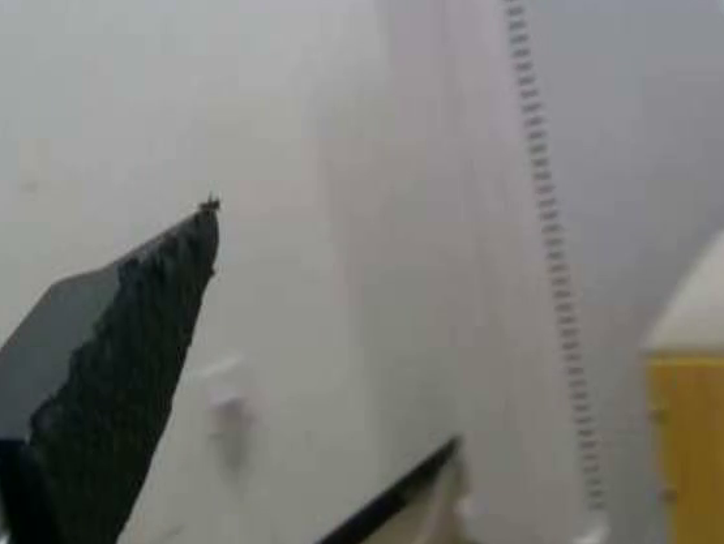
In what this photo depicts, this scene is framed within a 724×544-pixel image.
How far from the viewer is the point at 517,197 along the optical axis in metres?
0.802

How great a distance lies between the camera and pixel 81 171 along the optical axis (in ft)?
3.484

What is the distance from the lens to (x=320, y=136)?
1.299 m

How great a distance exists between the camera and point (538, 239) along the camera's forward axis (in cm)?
79.1

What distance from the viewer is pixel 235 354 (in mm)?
1189

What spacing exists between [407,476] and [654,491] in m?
0.604

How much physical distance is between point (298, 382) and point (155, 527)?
30.9cm

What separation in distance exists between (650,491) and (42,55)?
3.476 ft

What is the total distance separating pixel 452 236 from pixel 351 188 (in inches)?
17.21

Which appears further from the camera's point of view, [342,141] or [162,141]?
[342,141]

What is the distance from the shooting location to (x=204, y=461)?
3.784 ft

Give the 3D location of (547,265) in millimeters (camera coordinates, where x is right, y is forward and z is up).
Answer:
(240, 793, 6)

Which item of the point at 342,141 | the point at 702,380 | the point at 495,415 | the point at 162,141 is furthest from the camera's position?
the point at 342,141

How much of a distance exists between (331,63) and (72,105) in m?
0.496

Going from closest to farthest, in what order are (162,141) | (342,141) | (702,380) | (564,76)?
(702,380) < (564,76) < (162,141) < (342,141)

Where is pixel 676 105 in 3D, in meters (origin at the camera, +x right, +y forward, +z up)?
(0.490, 0.926, 0.195)

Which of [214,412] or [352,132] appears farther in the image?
[352,132]

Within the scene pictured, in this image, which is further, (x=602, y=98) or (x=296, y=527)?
(x=296, y=527)

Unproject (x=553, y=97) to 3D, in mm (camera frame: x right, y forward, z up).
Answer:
(251, 795, 172)

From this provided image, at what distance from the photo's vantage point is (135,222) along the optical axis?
1.103m

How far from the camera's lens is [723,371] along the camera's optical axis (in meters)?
0.514

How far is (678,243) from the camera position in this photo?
3.054ft

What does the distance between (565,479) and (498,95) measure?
1.325 ft
